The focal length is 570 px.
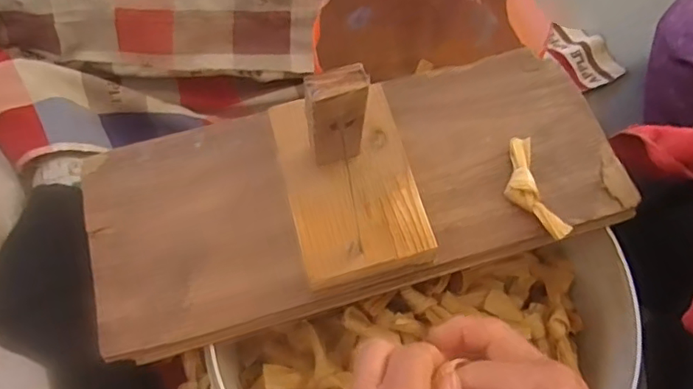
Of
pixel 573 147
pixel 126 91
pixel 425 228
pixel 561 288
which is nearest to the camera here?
pixel 425 228

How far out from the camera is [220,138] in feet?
1.427

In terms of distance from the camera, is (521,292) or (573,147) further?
(521,292)

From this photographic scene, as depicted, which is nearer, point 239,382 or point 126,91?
point 239,382

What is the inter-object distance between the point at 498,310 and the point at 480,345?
0.123 m

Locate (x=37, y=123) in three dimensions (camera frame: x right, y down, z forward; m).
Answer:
(-0.358, -0.083, 0.658)

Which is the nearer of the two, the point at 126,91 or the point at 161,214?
the point at 161,214

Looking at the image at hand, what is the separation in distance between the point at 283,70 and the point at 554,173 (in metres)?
0.449

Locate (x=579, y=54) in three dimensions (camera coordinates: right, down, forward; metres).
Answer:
(0.338, -0.203, 0.824)

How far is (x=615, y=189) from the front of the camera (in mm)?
413

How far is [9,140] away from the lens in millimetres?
660

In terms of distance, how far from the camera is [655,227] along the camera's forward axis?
0.453 meters

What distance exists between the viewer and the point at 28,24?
2.421ft

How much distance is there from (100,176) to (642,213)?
42.4cm

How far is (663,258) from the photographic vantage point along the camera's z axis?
453 millimetres

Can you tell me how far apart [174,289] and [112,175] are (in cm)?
10.1

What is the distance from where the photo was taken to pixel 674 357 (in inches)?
18.00

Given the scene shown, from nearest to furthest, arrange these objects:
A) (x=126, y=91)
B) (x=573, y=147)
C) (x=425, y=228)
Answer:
(x=425, y=228) → (x=573, y=147) → (x=126, y=91)

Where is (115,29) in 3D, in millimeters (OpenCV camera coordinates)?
(-300, -214, 737)

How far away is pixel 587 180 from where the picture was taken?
1.363 ft

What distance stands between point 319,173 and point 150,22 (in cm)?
45.1

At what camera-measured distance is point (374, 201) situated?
393 mm

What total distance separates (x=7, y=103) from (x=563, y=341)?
0.654m
